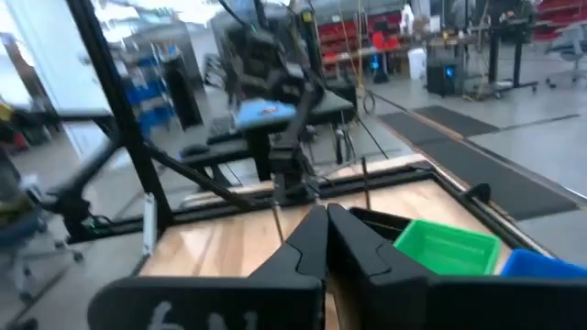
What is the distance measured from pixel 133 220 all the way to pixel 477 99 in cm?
459.3

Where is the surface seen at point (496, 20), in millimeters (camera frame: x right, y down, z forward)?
(2792, -2035, 4094)

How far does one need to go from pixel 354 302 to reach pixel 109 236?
94.0 centimetres

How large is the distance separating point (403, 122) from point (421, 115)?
1.130 feet

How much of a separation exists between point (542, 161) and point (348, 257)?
9.380ft

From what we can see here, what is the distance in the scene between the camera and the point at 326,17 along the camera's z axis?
168.29 inches

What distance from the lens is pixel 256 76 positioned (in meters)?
0.579

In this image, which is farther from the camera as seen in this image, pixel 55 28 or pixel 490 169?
pixel 55 28

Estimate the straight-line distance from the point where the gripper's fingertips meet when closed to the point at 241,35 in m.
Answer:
0.561

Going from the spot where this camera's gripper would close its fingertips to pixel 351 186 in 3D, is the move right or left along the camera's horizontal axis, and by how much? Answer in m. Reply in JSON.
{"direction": "right", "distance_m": 0.146}

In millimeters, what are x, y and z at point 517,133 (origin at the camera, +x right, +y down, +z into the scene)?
(2119, -315, 2812)

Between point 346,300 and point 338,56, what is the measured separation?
15.702ft

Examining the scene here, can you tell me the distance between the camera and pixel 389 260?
64 mm

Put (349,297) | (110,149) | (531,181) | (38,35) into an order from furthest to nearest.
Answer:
(38,35)
(531,181)
(110,149)
(349,297)

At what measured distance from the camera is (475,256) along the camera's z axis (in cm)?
41.7

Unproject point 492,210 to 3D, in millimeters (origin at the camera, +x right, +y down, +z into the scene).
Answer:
(408, 92, 614)

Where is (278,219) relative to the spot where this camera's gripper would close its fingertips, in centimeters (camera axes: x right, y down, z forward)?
(-5.5, 11.3, 62.4)

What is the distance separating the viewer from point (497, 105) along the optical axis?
3.725 meters

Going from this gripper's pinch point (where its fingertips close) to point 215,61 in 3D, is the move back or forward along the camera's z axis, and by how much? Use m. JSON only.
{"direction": "forward", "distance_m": 0.431}

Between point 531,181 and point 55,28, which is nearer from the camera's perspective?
point 531,181

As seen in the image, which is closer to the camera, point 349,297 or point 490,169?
point 349,297

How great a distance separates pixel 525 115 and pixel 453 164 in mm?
1614

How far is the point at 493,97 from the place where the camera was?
409.7 cm

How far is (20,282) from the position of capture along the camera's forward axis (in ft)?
6.396

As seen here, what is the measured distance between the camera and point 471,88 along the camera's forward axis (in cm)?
419.1

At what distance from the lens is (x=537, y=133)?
8.960ft

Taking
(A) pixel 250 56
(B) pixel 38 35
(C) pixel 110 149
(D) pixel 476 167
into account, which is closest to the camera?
(A) pixel 250 56
